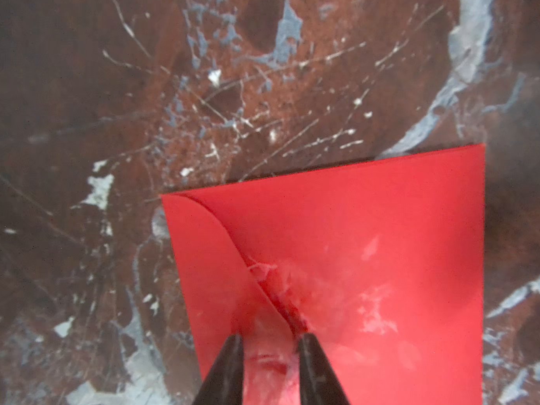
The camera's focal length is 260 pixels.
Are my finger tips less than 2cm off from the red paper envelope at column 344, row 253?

No

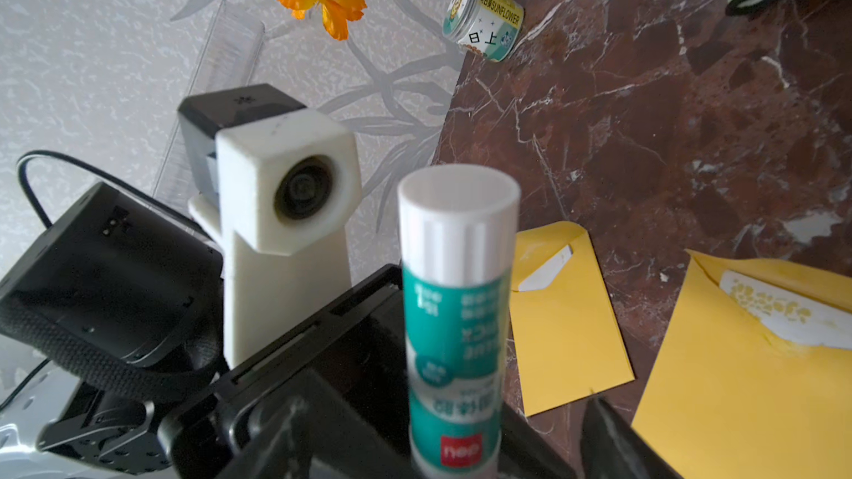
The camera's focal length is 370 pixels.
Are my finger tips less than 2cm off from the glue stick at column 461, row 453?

Yes

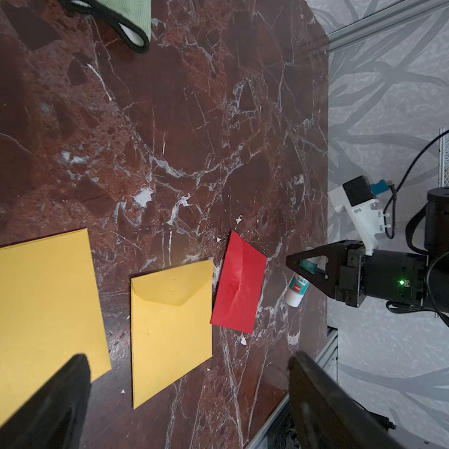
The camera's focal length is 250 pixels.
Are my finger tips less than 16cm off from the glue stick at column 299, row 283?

No

